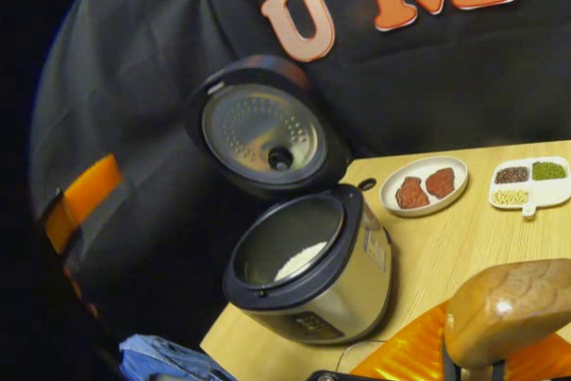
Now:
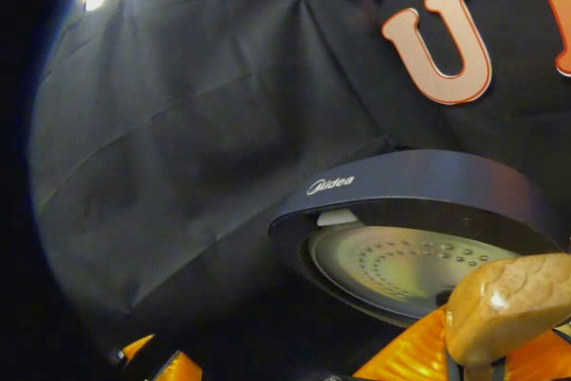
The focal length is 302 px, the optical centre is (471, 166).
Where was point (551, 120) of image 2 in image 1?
[373, 64]
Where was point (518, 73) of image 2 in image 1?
[352, 32]
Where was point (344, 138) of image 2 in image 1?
hidden
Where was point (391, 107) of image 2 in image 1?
hidden
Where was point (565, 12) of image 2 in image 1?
out of view
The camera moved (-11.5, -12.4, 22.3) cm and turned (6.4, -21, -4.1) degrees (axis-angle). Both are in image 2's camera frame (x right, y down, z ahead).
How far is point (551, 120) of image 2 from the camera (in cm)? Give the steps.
In image 1: (373, 64)
Lens distortion: too large to triangulate
Estimated depth ≈ 57.3 cm
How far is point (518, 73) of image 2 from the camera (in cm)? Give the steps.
In image 1: (352, 32)
Lens distortion: too large to triangulate
Estimated depth ≈ 55.4 cm
